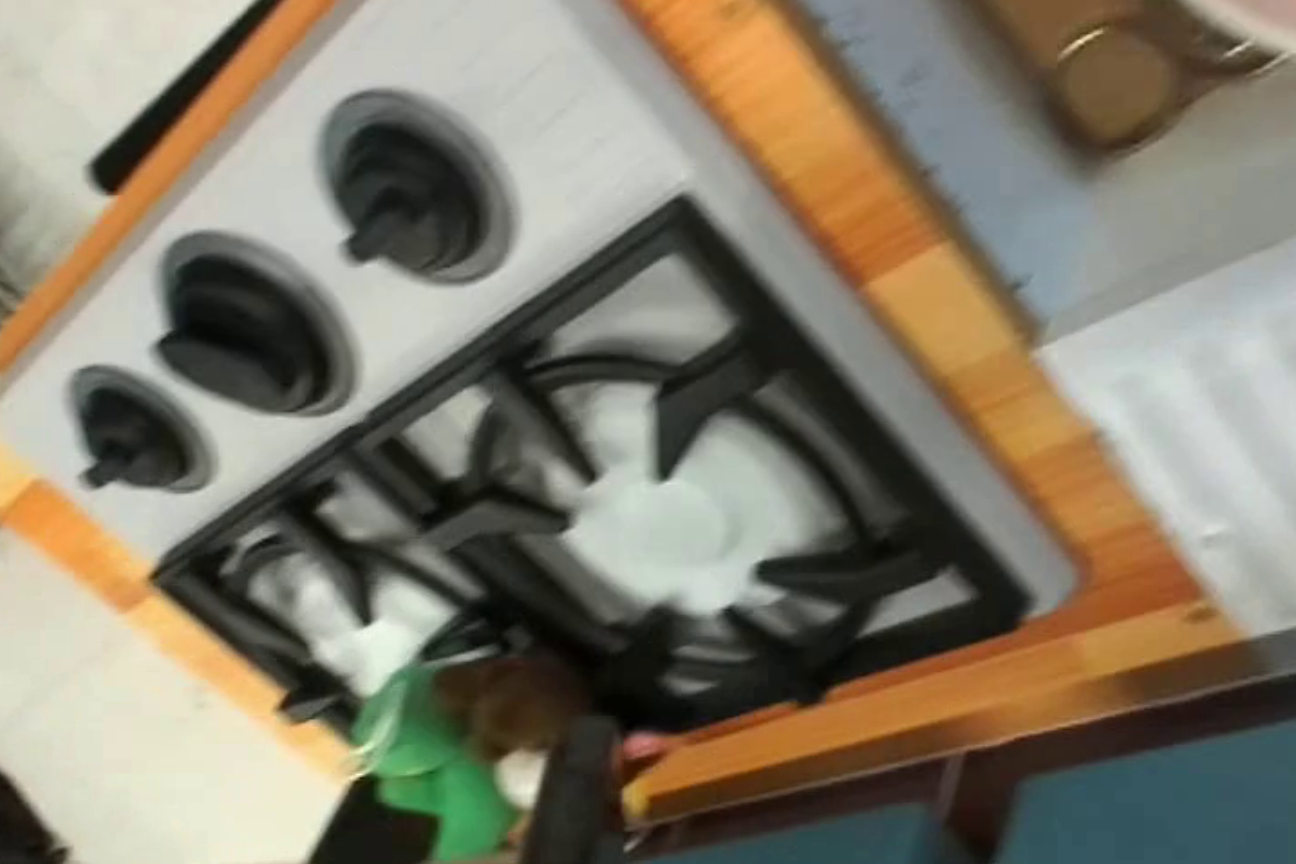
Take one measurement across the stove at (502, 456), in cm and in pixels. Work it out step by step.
True span ≈ 21.0 cm
Opposite edges: (229, 125), (718, 718)
Apparent span = √((718 - 229)² + (718 - 125)²) = 769 px
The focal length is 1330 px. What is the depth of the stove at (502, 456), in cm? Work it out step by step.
Distance = focal length · true span / apparent span = 1330 · 21.0 / 769 = 36.3 cm
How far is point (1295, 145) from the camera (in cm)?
29.8
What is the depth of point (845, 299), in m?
0.304
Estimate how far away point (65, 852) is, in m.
2.464
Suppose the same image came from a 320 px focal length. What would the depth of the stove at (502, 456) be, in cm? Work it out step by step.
Distance = focal length · true span / apparent span = 320 · 21.0 / 769 = 8.7 cm
